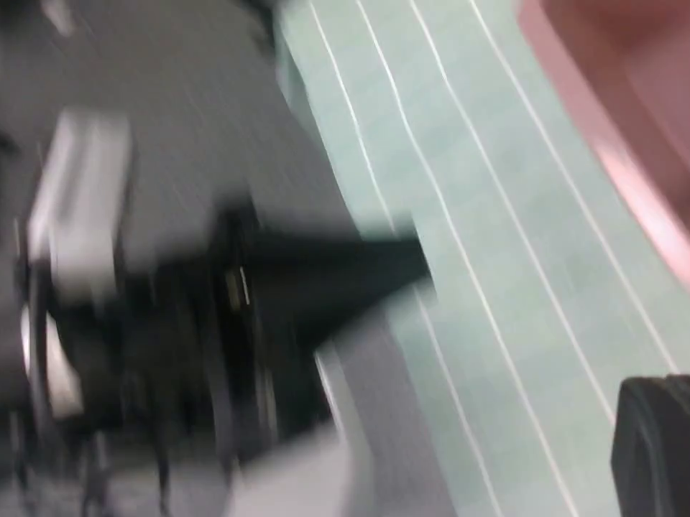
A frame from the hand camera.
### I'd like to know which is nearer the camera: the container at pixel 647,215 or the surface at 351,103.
The container at pixel 647,215 is in front.

